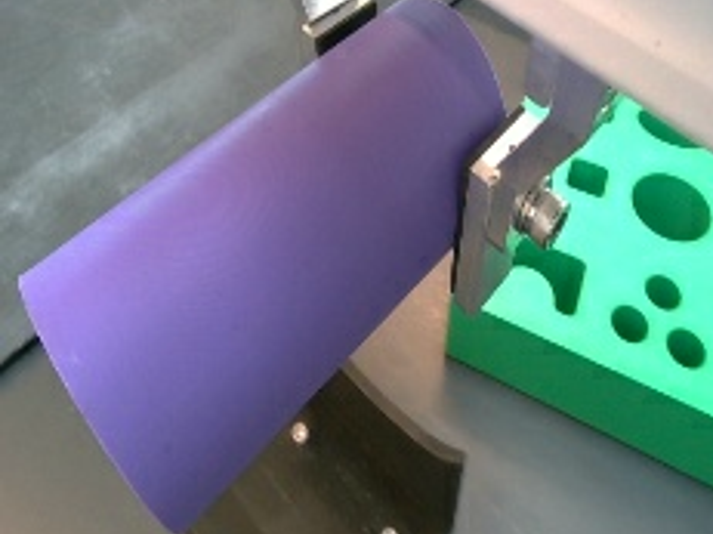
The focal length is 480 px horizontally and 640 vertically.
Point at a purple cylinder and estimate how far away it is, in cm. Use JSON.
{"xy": [186, 322], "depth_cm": 9.9}
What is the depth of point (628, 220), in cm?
32.6
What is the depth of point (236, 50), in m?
0.434
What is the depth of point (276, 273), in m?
0.107
